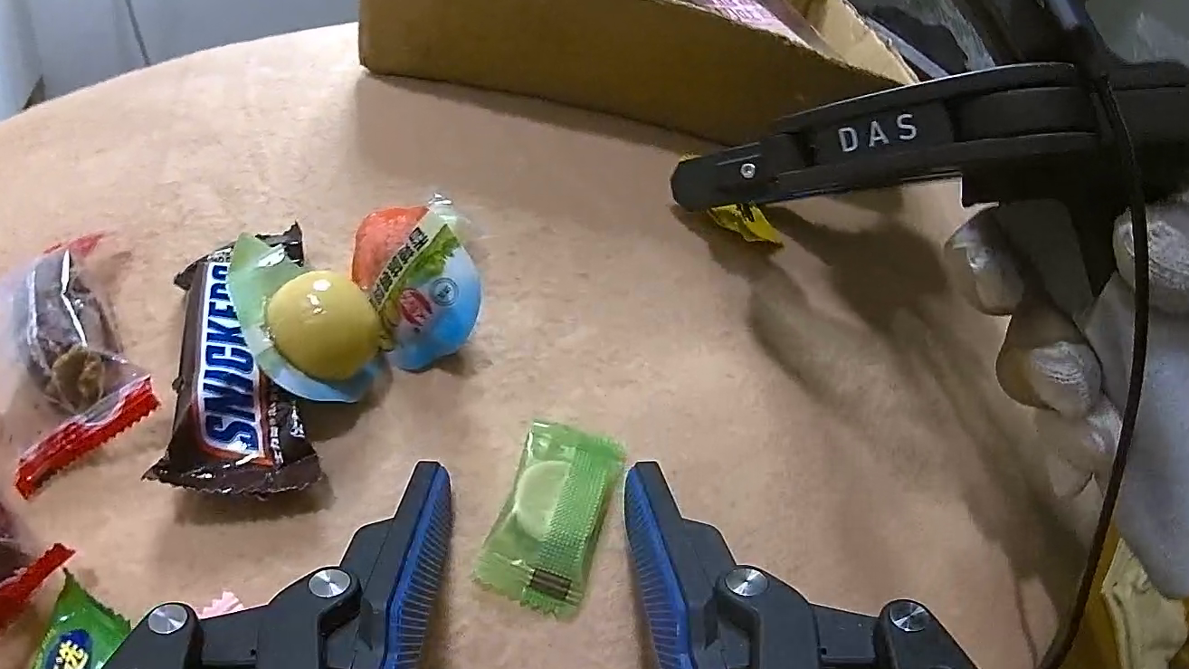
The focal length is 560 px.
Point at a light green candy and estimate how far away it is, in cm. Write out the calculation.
Pixel: (551, 518)
Edge pixels: (506, 501), (600, 535)
Size in the image = sqrt((600 - 506)^2 + (535 - 501)^2) = 100 px
True size: about 2.3 cm
Depth = focal length * true size / size in the image = 560 * 2.3 / 100 = 12.9 cm
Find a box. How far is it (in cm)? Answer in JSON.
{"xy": [549, 14], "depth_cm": 19.0}
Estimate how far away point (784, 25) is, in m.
0.27
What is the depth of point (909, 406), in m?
0.17
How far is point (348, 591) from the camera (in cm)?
7.6
